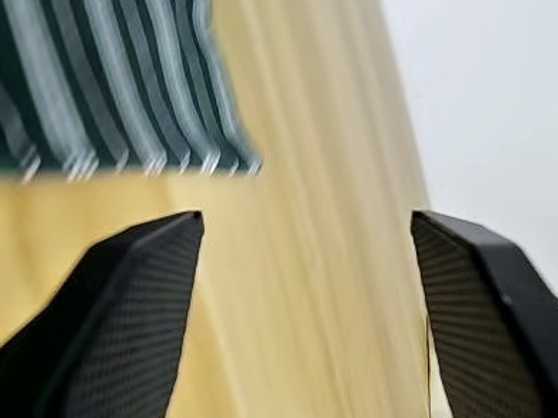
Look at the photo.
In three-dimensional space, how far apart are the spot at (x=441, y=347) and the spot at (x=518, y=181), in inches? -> About 23.7 in.
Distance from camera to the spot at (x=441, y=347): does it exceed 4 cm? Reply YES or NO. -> YES.
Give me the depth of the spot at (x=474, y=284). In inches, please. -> About 2.7 in.
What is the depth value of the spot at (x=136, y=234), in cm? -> About 7.9 cm.
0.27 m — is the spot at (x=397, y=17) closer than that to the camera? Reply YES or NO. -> NO.
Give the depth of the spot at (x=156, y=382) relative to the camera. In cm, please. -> About 7.8 cm.
